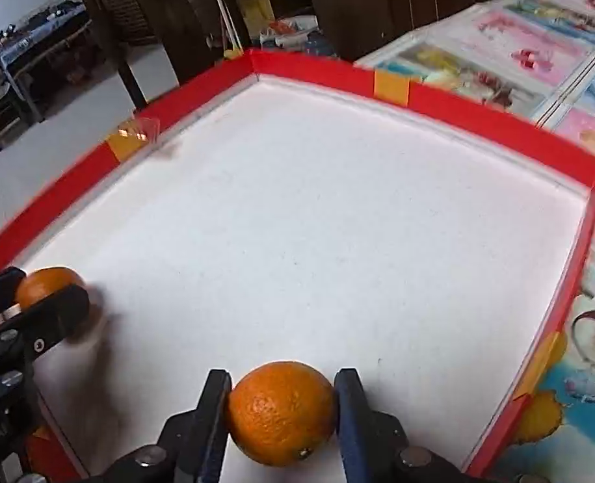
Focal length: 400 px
The distance from the camera to the point at (196, 365) is 0.156 metres.
Between the point at (322, 286) and the point at (26, 86), the one more in the foreground is the point at (322, 286).
Between the point at (26, 86) and the point at (487, 345), the distance is 3.921 metres.
Ranking the point at (26, 145) and the point at (487, 345) by depth, the farther comes out as the point at (26, 145).
Of the point at (217, 12) and the point at (420, 130), the lower depth value goes to the point at (420, 130).
Taking depth into account, the point at (26, 145) and the point at (196, 365) are 3.408 metres apart.
